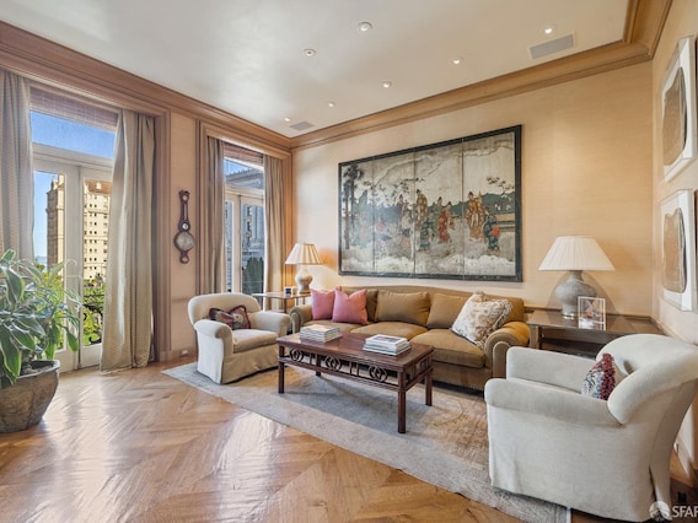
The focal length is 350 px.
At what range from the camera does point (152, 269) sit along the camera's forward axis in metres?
4.17

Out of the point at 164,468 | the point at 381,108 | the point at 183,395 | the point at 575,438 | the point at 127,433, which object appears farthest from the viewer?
the point at 381,108

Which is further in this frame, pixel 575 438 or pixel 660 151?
pixel 660 151

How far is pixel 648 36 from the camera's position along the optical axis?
3.01 meters

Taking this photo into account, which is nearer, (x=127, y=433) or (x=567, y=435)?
(x=567, y=435)

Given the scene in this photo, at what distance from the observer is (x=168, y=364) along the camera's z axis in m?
4.07

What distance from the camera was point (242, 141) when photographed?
500 cm

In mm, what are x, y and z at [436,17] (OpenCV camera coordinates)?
(690, -1927, 2802)

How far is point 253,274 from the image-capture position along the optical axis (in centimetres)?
550

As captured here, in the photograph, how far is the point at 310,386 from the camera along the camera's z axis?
341 cm

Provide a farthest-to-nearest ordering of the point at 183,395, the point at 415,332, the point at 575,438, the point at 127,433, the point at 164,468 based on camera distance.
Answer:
the point at 415,332
the point at 183,395
the point at 127,433
the point at 164,468
the point at 575,438

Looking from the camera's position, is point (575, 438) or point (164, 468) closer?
point (575, 438)

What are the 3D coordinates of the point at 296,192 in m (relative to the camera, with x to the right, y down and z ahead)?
(-0.86, -1.14, 5.75)

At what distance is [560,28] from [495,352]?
2.77 meters

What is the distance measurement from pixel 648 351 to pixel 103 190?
5088mm

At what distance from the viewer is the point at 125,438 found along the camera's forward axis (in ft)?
7.90

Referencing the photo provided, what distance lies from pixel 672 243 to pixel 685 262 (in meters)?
0.37

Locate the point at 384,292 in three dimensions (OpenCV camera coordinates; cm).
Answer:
(44, 40, 448)

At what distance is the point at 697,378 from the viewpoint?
159 centimetres

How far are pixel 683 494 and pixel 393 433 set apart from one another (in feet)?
5.16

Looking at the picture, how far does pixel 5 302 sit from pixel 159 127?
2552 mm

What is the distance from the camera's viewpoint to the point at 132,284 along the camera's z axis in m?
3.93

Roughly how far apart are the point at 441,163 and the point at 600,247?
1.87 m
